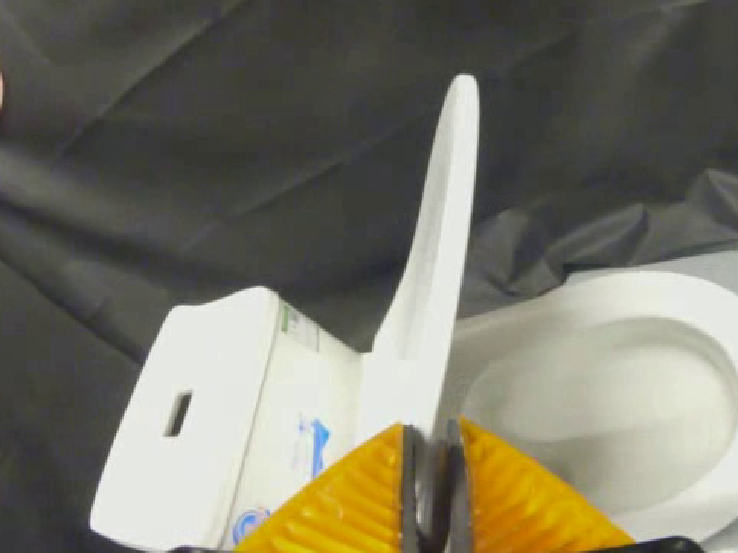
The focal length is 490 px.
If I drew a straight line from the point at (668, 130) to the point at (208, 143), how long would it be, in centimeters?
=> 92.1 cm
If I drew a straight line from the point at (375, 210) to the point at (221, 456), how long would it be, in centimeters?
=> 73.9 cm
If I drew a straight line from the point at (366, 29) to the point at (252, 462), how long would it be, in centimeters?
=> 74.0 cm
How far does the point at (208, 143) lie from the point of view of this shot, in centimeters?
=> 91.7 cm
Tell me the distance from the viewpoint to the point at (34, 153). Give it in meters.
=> 0.912 m
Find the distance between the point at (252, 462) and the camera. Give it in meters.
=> 0.420 m
